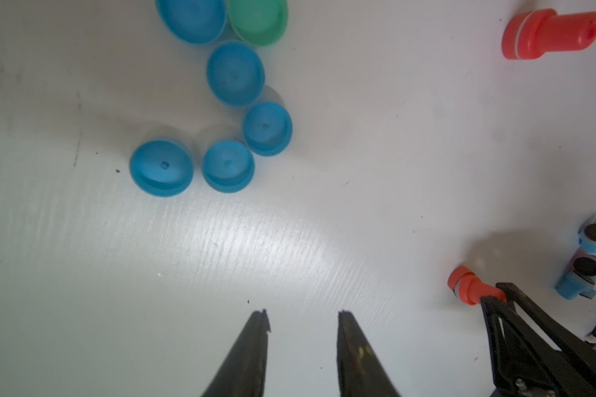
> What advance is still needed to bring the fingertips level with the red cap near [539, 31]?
About 10.9 cm along the axis.
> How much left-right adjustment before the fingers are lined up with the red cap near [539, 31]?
Just about 14.4 cm to the right.
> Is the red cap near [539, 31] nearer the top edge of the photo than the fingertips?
Yes.
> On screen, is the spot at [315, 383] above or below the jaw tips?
The spot at [315, 383] appears below the jaw tips in the shot.
